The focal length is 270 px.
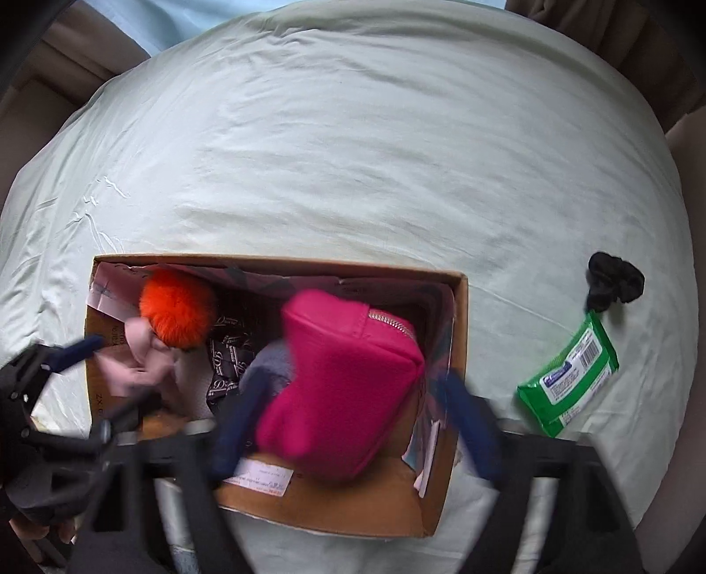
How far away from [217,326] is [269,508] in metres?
0.145

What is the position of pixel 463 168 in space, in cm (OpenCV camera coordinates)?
(10.9, -13.4, 23.2)

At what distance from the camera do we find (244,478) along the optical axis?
0.526ft

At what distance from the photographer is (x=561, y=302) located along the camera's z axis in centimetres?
20.8

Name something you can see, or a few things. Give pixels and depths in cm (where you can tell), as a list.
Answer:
- orange fur pom-pom (178, 305): 17.5 cm
- pink zip pouch (344, 384): 11.0 cm
- black scrunchie (613, 281)
- cardboard box (335, 508): 14.2 cm
- sheet (353, 155): 24.7 cm

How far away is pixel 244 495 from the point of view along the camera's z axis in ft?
0.469

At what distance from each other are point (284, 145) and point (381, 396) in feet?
0.901

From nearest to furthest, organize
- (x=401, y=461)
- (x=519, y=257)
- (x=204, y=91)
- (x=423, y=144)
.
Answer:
(x=401, y=461) → (x=519, y=257) → (x=423, y=144) → (x=204, y=91)

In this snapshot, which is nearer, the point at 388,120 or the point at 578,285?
the point at 578,285

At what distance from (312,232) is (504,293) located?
186mm

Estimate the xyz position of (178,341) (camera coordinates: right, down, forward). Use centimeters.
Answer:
(-13.7, 3.1, 17.8)

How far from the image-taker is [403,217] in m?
0.235

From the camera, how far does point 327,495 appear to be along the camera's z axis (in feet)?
0.507

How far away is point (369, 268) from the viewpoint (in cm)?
13.9

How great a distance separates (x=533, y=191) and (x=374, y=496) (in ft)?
1.026

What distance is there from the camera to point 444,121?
23.9 cm

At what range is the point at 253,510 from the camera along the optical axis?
0.426ft

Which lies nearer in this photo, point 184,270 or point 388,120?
point 184,270
